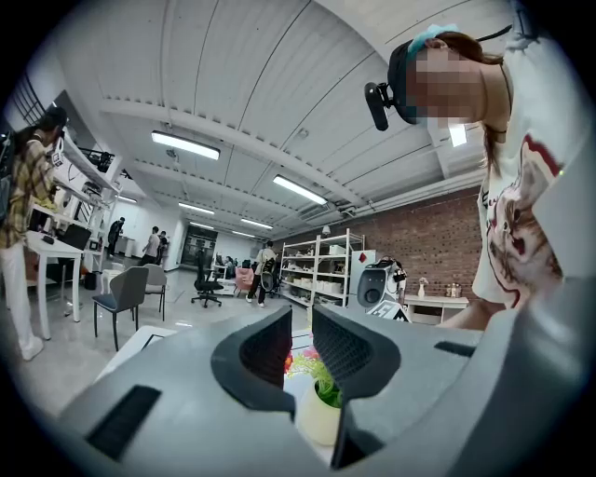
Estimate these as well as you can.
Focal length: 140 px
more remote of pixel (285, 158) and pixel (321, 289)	Pixel (321, 289).
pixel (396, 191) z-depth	2.78 m.
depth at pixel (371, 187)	2.88 m.
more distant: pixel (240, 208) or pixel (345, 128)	Pixel (240, 208).
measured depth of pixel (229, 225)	5.78 m.
